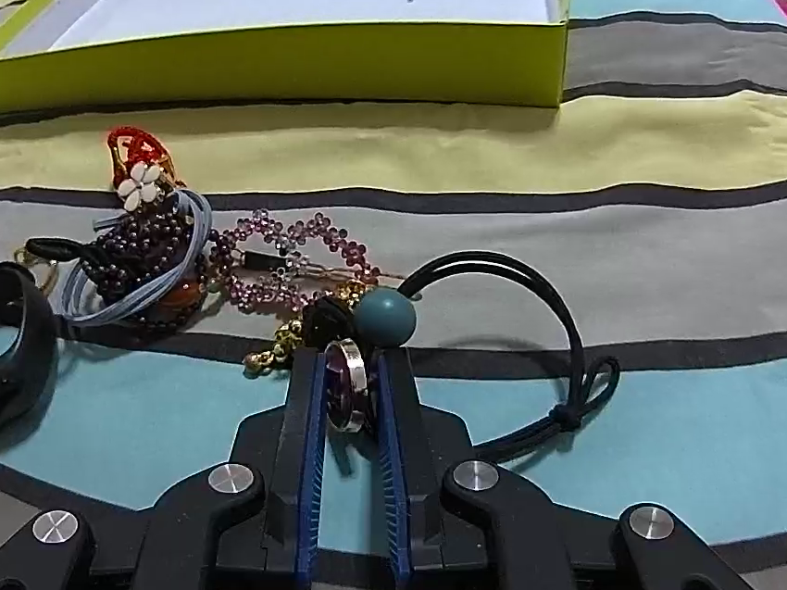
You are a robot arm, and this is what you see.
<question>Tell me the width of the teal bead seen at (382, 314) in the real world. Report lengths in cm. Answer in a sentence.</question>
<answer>To grasp the teal bead seen at (382, 314), the gripper must open about 1.3 cm.</answer>
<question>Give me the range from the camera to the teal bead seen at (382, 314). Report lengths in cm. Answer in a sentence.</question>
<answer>The z-distance from the camera to the teal bead seen at (382, 314) is 11.6 cm.</answer>
